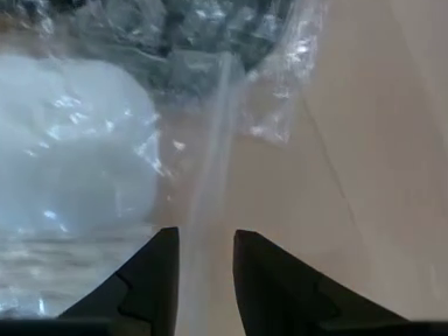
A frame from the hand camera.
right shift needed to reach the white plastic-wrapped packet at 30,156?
no
